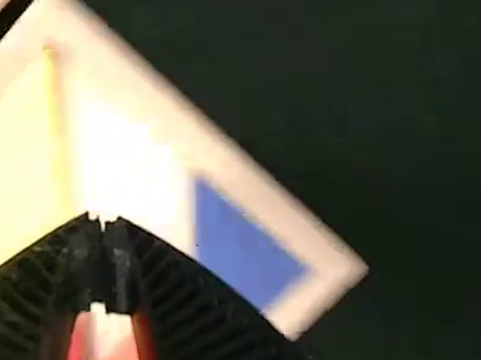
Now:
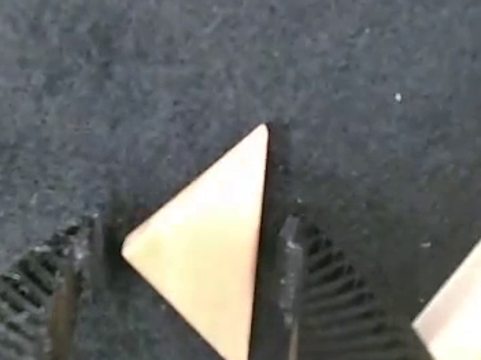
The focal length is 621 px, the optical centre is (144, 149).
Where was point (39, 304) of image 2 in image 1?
on the gripper
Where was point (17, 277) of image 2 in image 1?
on the gripper
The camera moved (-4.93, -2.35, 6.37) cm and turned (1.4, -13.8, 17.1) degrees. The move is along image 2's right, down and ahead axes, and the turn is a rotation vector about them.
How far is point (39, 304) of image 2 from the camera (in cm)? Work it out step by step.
Match in image 1: it moves with the camera, so can't triangulate
Estimated depth: about 10.0 cm
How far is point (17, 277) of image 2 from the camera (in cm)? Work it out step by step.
Match in image 1: it moves with the camera, so can't triangulate
Estimated depth: about 10.6 cm
